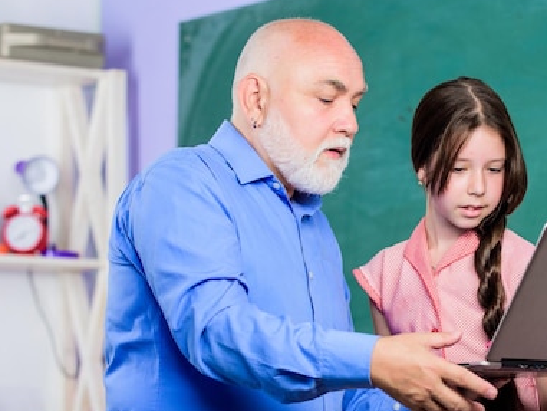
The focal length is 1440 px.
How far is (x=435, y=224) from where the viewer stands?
2.45 metres

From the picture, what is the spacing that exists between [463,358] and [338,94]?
1.64ft

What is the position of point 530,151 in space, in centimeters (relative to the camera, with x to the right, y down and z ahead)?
(62, -13, 346)

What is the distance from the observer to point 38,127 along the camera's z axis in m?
4.87

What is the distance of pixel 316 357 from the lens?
5.85ft

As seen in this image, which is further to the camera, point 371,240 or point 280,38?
point 371,240

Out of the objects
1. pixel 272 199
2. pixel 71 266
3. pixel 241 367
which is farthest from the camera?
pixel 71 266

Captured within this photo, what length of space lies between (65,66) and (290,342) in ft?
9.95

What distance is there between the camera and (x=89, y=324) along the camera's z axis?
182 inches

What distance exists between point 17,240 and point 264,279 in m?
2.67

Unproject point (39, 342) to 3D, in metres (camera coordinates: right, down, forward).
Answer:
(-0.78, 0.45, 4.80)

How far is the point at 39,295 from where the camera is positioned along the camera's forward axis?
4824 millimetres

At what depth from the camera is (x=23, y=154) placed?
483 cm

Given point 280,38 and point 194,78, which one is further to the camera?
point 194,78

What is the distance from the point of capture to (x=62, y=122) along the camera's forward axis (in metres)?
4.85

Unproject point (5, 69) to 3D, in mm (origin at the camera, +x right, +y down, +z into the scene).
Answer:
(-856, -433, 4617)

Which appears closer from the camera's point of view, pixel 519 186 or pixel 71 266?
pixel 519 186

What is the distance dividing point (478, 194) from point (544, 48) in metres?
1.22

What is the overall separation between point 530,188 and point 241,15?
4.31 ft

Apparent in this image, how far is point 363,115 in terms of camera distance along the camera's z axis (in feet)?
12.9

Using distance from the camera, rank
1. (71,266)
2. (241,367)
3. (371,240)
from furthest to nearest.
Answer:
1. (71,266)
2. (371,240)
3. (241,367)

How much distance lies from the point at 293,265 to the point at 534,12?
1614mm

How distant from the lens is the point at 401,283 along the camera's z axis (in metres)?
2.44
